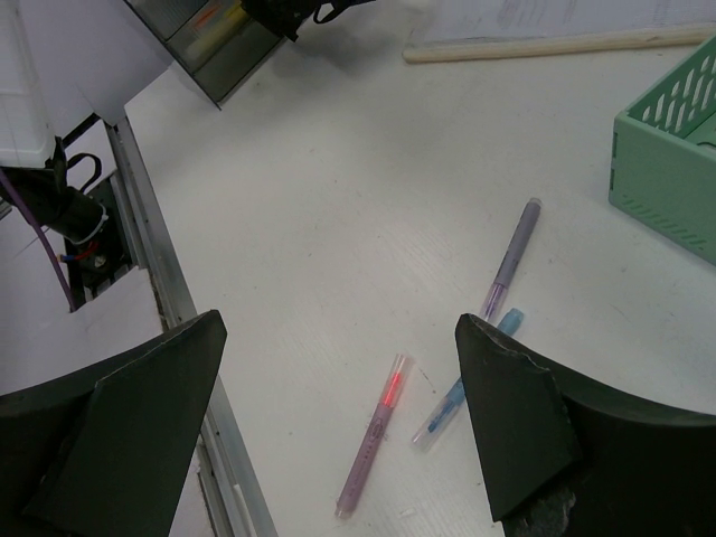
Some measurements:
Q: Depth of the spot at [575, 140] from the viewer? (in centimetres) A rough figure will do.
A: around 37 cm
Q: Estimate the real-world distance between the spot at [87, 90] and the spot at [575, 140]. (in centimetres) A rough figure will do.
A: around 81 cm
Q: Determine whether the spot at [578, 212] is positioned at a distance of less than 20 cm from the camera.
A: no
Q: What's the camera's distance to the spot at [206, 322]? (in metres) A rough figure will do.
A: around 0.13 m
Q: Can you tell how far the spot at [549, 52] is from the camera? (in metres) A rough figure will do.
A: around 0.42 m
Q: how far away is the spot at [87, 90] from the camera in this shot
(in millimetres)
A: around 776 mm
